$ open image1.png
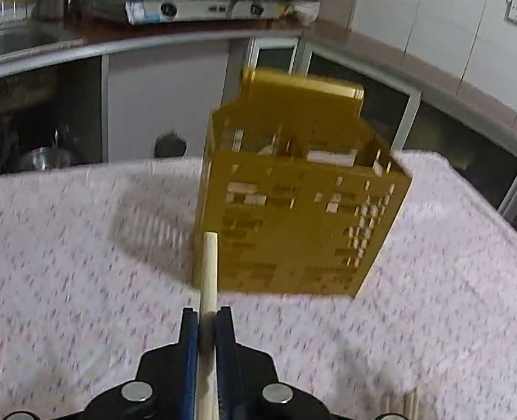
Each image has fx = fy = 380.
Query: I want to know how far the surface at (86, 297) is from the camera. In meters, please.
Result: Around 0.270 m.
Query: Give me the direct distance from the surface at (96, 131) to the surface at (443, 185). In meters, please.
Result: Around 0.906 m.
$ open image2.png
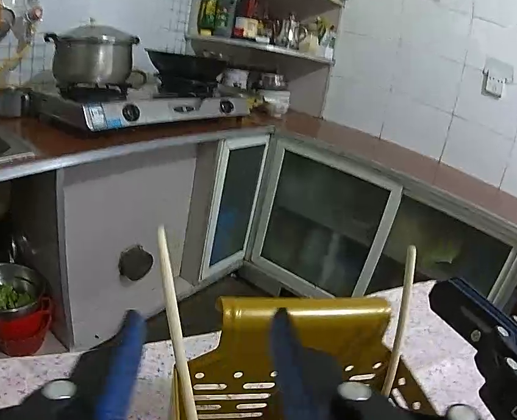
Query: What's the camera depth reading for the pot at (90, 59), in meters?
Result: Around 0.910 m.
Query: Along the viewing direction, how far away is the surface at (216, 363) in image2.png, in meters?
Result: Around 0.189 m.
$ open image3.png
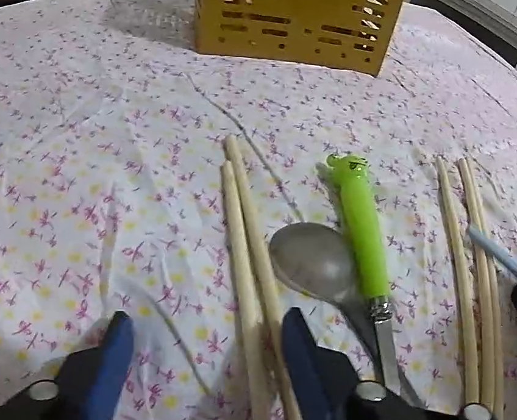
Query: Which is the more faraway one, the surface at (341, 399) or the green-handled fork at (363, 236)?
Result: The green-handled fork at (363, 236).
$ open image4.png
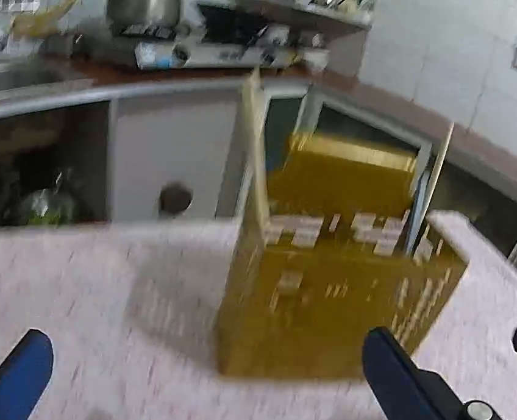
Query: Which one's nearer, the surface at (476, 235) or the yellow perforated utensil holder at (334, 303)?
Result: The yellow perforated utensil holder at (334, 303).
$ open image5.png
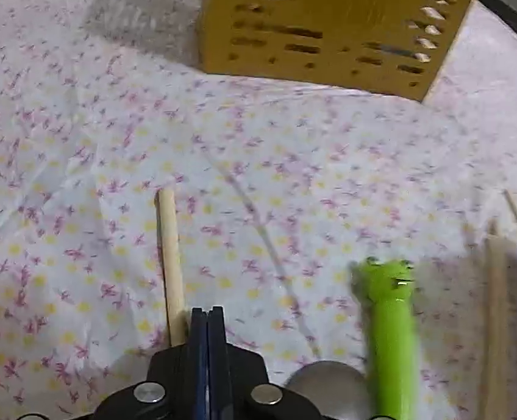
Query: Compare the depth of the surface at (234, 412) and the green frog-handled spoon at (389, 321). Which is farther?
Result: The green frog-handled spoon at (389, 321).
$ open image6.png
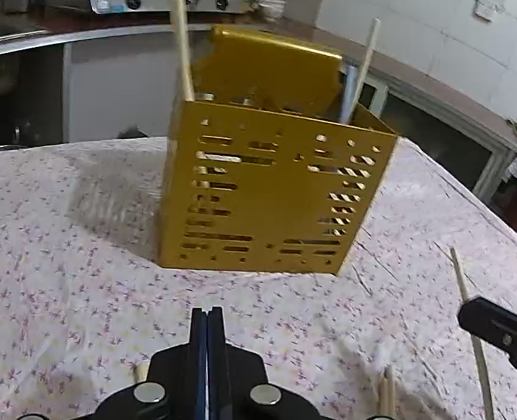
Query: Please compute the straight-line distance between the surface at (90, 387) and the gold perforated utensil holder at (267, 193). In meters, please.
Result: Around 0.166 m.
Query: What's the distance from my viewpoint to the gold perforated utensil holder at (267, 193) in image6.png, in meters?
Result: Around 0.254 m.
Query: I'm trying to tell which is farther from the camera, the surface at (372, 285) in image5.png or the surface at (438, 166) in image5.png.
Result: The surface at (438, 166) in image5.png.
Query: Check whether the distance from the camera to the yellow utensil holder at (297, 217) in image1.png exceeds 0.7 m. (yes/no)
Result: No.
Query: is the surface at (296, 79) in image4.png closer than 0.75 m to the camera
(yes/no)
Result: No.
